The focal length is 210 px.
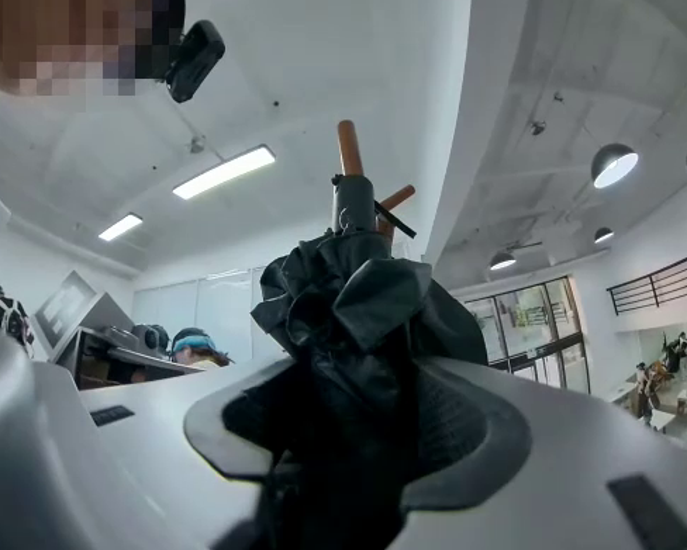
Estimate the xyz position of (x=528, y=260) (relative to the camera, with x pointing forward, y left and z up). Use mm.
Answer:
(4054, -4381, 214)

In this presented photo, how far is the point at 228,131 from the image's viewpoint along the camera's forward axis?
211.8cm

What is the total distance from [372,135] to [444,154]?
5.537 feet

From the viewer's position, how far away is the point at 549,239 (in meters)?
3.56

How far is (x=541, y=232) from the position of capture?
3.62 meters

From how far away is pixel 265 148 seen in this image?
1.66 m

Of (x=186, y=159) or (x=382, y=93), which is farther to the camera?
(x=186, y=159)

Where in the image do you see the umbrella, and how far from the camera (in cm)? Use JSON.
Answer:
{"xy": [355, 307], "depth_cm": 9.0}

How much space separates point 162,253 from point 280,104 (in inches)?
145.60

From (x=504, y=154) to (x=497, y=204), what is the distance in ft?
4.56

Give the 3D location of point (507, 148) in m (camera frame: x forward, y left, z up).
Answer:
(2.145, -2.269, 1.694)

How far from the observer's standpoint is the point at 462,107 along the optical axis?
67.4cm

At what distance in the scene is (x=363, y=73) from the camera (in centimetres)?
162.3

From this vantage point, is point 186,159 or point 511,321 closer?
point 186,159

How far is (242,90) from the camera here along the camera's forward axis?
5.455 ft

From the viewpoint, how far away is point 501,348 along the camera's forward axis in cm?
488.3

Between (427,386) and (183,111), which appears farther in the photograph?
(183,111)

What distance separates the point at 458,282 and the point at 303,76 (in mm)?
5003
